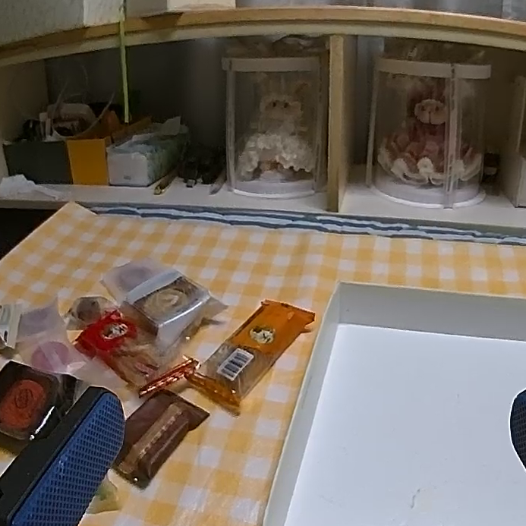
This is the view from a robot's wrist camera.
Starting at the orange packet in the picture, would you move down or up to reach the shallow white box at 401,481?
Down
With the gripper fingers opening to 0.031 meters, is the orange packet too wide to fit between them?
Yep
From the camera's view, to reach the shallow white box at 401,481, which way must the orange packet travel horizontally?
Right
